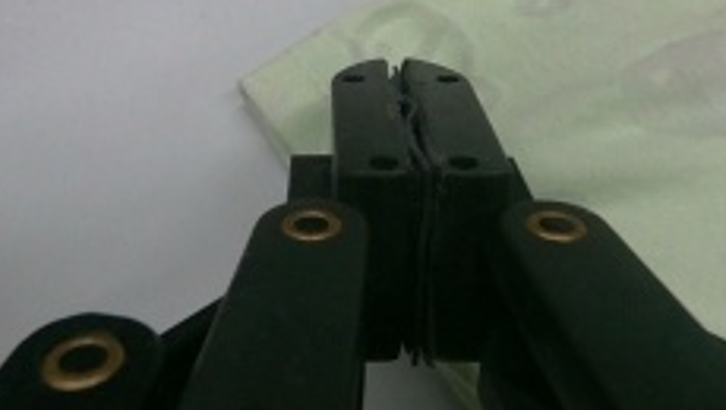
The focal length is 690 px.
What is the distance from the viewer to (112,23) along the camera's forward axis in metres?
0.131

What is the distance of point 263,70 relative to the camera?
121 millimetres

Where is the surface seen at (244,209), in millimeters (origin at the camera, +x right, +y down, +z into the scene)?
(-19, 1, 113)

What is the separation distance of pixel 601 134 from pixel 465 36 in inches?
1.18

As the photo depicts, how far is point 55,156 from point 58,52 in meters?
0.023

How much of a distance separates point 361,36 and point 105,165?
0.163 ft

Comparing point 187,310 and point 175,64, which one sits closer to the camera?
point 187,310

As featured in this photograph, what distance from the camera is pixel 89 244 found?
112 mm

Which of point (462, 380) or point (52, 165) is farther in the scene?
point (52, 165)

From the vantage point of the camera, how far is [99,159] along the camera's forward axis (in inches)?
4.67

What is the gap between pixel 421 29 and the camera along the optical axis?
4.64 inches

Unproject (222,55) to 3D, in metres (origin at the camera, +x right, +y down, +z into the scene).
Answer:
(-0.026, -0.028, 0.126)

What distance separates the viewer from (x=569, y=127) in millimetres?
103

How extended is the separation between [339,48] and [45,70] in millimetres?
58

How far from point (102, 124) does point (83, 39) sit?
21mm

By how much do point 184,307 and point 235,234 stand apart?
14mm

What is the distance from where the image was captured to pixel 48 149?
12.0cm

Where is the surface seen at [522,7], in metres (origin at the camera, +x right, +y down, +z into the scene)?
(0.028, -0.035, 0.118)

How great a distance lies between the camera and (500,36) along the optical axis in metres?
0.115

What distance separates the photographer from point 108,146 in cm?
12.0
